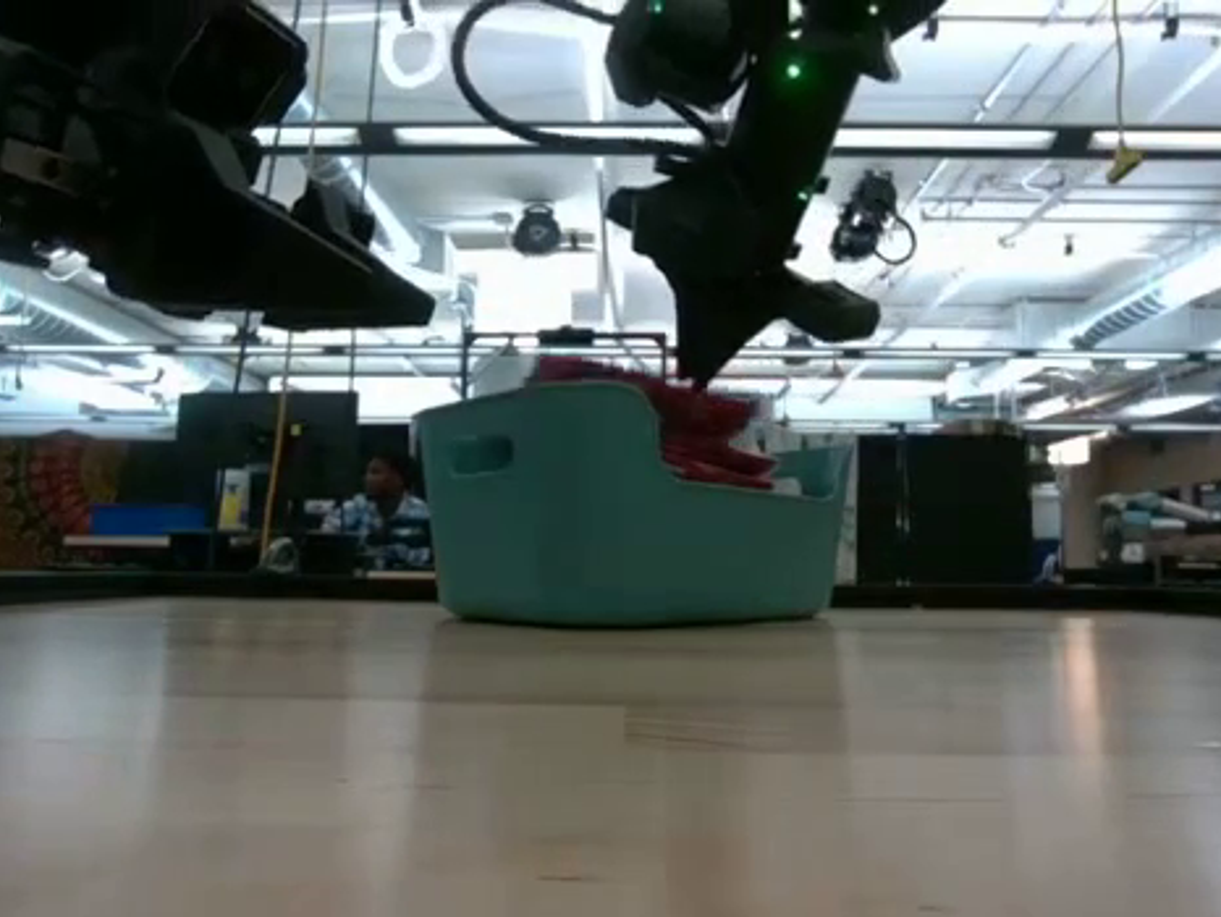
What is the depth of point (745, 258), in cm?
44.6
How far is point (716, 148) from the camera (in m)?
0.476
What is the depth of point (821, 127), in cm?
45.5
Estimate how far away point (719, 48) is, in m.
0.454
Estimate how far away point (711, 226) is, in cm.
43.4
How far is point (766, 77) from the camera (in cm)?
44.7
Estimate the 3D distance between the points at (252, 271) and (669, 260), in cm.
23.6
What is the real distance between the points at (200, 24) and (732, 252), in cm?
25.4
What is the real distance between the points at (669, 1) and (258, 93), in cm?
23.9
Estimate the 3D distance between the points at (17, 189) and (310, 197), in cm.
10.0
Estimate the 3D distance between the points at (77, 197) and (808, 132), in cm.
33.9
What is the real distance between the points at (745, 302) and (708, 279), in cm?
4.3
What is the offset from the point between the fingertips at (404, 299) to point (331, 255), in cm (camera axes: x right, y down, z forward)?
-1.7, -1.0, -2.2
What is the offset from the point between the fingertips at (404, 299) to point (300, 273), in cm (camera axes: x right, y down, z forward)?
-2.7, -0.4, -2.2
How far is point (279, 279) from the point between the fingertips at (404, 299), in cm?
4.0
